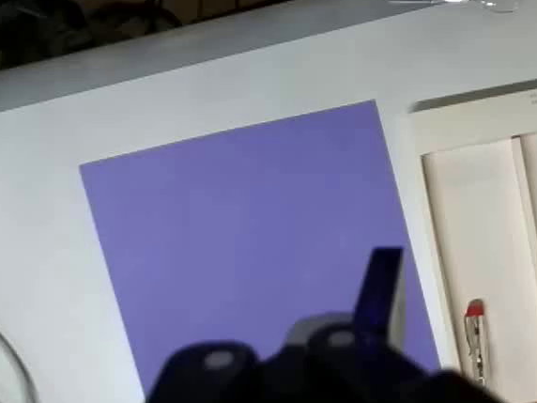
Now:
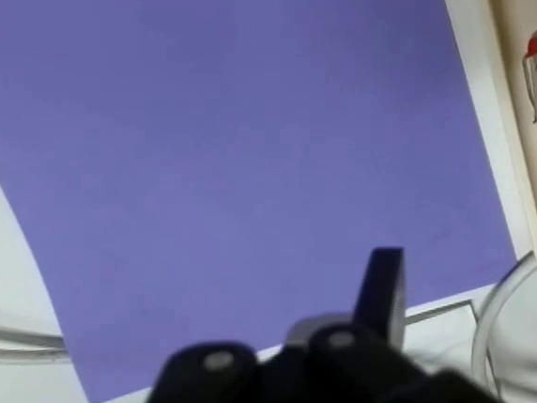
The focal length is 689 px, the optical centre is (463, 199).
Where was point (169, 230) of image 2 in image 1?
out of view
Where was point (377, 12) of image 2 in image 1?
hidden
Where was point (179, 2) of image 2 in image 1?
[266, 277]
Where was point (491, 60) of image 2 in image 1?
[444, 318]
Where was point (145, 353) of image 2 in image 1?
out of view
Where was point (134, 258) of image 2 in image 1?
out of view
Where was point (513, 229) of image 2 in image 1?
out of view
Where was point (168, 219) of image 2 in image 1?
out of view
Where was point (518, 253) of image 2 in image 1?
out of view
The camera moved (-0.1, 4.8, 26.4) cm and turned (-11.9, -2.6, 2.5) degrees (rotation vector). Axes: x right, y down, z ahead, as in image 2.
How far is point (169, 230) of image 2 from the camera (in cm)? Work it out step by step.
Same point in image 1: out of view, so can't triangulate
Estimated depth ≈ 38.0 cm
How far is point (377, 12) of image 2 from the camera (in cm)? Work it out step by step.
Same point in image 1: hidden, so can't triangulate
Estimated depth ≈ 35.5 cm
